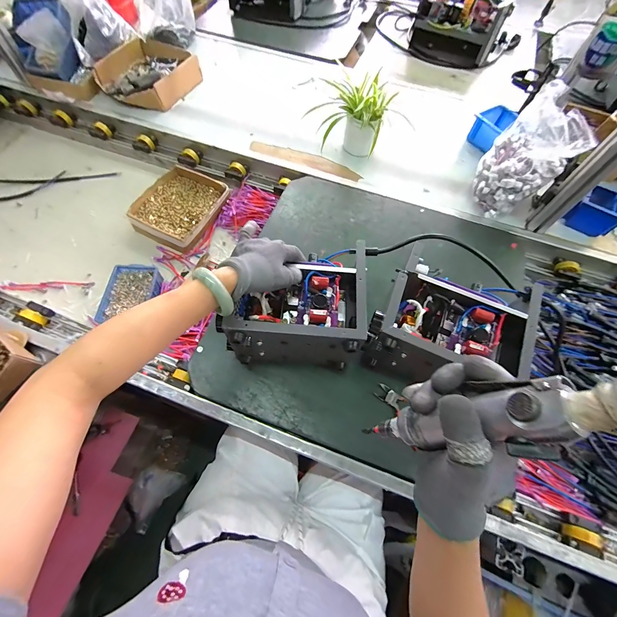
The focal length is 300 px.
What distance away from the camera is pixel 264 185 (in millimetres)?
826

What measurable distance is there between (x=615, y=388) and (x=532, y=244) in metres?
0.736

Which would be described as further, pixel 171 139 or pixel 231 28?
pixel 231 28

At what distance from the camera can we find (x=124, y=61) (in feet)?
2.997

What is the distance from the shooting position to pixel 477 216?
727mm

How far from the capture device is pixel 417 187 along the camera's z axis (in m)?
0.778

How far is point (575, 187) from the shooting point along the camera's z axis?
0.606 metres

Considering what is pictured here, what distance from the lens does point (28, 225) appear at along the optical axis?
0.778 metres

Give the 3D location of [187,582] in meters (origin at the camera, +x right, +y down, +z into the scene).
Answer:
(-0.096, 0.218, 0.235)

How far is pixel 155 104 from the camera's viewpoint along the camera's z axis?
2.779ft

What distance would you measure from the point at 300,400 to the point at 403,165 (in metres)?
0.718

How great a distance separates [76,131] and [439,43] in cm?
126.1

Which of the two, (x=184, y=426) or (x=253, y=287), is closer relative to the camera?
(x=253, y=287)

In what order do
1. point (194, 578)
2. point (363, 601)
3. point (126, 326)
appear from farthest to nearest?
point (363, 601) > point (126, 326) > point (194, 578)

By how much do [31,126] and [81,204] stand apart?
1.316ft

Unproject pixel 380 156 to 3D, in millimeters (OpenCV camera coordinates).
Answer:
(210, -441, 857)

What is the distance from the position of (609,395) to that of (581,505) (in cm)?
55.0

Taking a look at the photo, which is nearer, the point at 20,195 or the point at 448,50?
the point at 20,195

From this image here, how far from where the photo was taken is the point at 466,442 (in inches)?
8.43

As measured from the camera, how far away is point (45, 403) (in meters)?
0.260

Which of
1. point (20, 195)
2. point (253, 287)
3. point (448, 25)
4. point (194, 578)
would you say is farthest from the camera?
point (448, 25)

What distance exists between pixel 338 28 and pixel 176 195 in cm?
93.2

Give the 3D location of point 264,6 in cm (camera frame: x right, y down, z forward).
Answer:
(-17.8, -121.2, 118.8)
